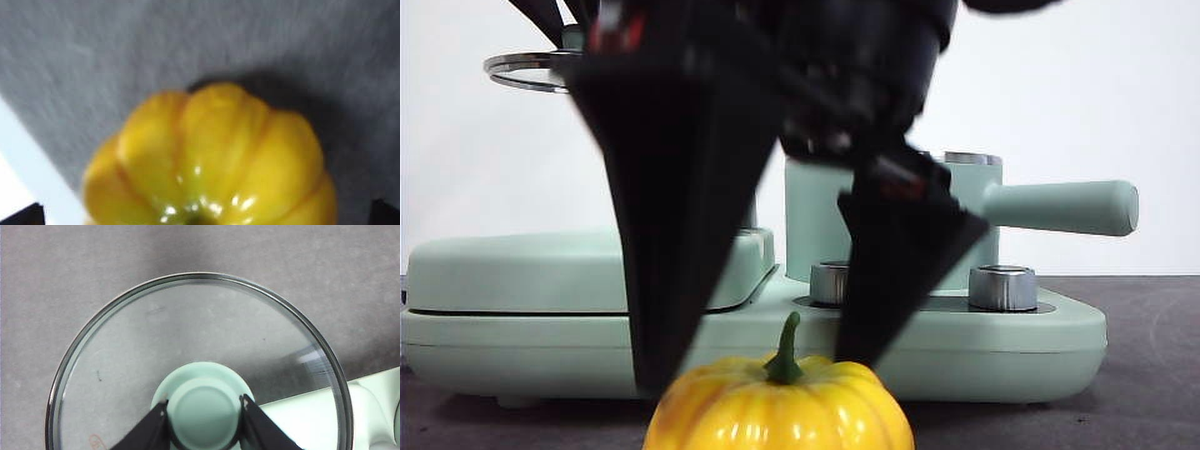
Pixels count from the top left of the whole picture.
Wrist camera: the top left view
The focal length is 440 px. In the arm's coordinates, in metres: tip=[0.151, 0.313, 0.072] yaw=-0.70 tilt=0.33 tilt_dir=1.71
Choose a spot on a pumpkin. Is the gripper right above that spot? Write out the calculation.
Pumpkin: pixel (214, 214)
Spot straight below the gripper: (209, 216)
Error right in the image ~ 0.002 m
Error up in the image ~ 0.003 m
Image right, in the arm's axes = (cos(yaw), sin(yaw)) = (cos(-0.70), sin(-0.70)) = (0.765, -0.644)
Image up, in the arm's axes = (-sin(yaw), cos(yaw)) = (0.644, 0.765)
Move = error right * image right + error up * image up = 0.002 * (0.765, -0.644) + 0.003 * (0.644, 0.765) = (0.003, 0.001) m
New position = tip + move = (0.151, 0.313) + (0.003, 0.001) = (0.154, 0.314) m
Length of the move = sqrt(0.003**2 + 0.001**2) = 0.003 m
Lined up (within 0.02 m)? 0.003 < 0.02, so yes
